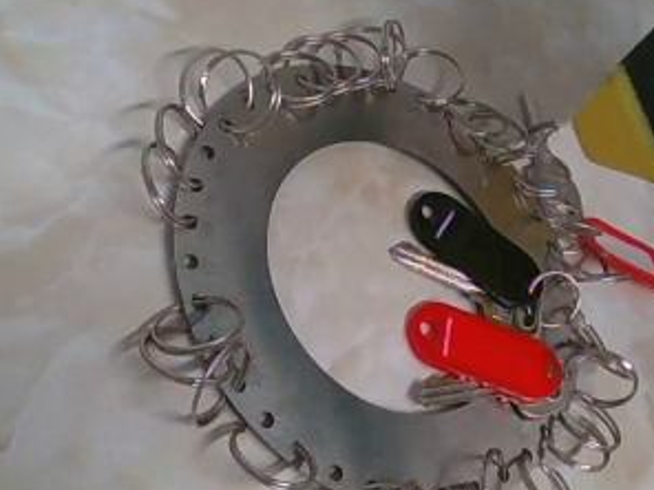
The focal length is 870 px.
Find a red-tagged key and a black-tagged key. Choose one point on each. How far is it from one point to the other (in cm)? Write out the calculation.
Red-tagged key: pixel (500, 356), depth ~ 25.9 cm
Black-tagged key: pixel (460, 239), depth ~ 27.3 cm
Offset in the image plane ~ 3.7 cm
Depth offset = 27.3 - 25.9 = 1.4 cm
Total distance = sqrt(offset in the image plane**2 + depth offset**2) = sqrt(3.7**2 + 1.4**2) = 4.0 cm
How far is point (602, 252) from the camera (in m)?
0.30
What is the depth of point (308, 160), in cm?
26.0
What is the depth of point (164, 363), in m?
0.21
